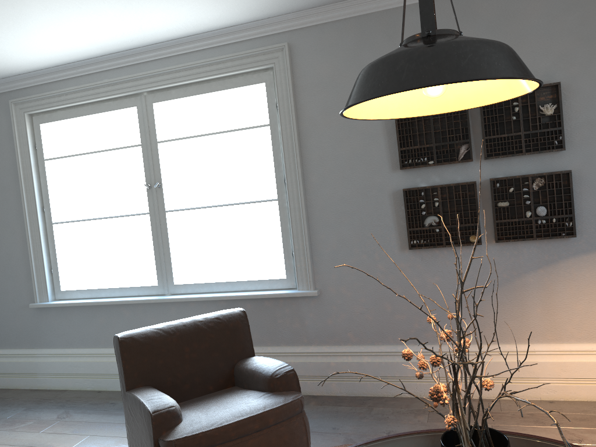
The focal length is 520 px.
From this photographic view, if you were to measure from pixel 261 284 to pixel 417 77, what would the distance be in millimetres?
2982

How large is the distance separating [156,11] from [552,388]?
11.5ft

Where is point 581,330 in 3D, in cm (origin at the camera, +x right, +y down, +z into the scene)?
(178, 70, 325)

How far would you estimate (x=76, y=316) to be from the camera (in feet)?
14.7

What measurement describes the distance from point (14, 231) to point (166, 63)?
209 centimetres

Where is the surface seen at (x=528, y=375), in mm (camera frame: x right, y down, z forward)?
(1482, 1002, 3324)

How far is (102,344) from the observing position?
4408 mm

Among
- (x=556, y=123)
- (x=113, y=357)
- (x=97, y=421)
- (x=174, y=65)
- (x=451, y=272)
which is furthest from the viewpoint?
(x=113, y=357)

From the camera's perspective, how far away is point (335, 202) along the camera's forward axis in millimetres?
3679

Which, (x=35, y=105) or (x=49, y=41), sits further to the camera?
(x=35, y=105)

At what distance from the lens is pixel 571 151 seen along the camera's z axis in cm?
319

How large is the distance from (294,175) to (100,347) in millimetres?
2285

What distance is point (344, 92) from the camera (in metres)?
3.60

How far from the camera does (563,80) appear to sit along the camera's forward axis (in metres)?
3.18

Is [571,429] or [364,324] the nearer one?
[571,429]

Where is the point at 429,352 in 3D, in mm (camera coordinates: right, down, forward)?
(903, 906, 3534)

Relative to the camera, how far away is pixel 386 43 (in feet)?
11.4

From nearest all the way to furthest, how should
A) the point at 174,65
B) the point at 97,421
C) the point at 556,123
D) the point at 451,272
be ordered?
the point at 556,123 → the point at 451,272 → the point at 97,421 → the point at 174,65

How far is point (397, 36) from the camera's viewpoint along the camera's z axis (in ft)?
11.4

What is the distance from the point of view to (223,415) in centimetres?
249

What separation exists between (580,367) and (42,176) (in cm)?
441

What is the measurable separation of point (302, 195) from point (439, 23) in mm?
1463

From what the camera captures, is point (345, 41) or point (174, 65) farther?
point (174, 65)
